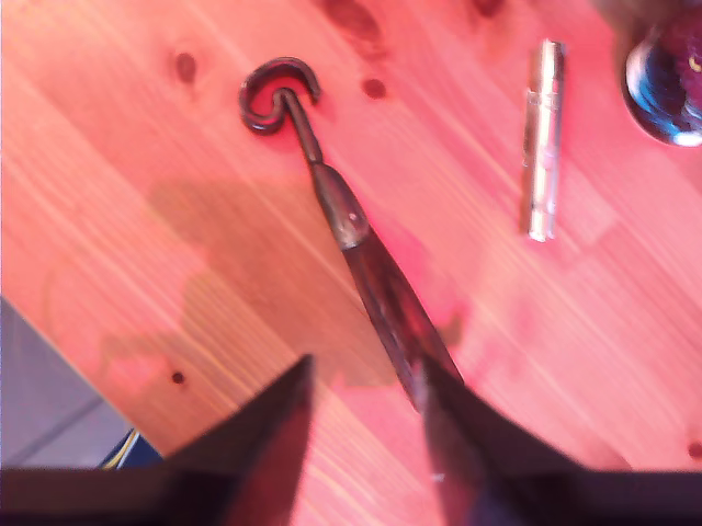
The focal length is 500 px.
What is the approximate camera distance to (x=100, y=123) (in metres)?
0.270

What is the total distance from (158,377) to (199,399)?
2.5 cm

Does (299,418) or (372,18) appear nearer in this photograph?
(299,418)

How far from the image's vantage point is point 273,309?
0.276 meters

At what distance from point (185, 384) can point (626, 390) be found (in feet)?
0.831

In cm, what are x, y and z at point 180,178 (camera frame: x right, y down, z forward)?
(-9.7, -4.6, 27.3)

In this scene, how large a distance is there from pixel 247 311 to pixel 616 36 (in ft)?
0.904

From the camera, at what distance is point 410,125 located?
288 mm

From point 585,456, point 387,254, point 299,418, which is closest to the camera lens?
point 299,418

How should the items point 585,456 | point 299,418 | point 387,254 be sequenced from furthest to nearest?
point 585,456 > point 387,254 > point 299,418

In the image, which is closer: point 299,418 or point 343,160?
point 299,418

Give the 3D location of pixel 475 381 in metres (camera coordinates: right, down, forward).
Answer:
(0.068, 0.069, 0.287)

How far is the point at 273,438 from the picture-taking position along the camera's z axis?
3.60 inches

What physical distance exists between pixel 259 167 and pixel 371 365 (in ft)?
0.419

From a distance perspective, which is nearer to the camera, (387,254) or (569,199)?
(387,254)

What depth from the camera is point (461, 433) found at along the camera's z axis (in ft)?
0.305

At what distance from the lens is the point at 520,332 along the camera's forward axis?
291mm

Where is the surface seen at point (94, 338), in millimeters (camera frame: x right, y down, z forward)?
(-139, 40, 266)

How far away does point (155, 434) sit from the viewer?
0.268 meters

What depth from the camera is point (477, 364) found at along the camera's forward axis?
0.943 ft

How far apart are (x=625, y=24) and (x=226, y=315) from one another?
295 mm

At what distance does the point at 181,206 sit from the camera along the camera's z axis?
0.894ft
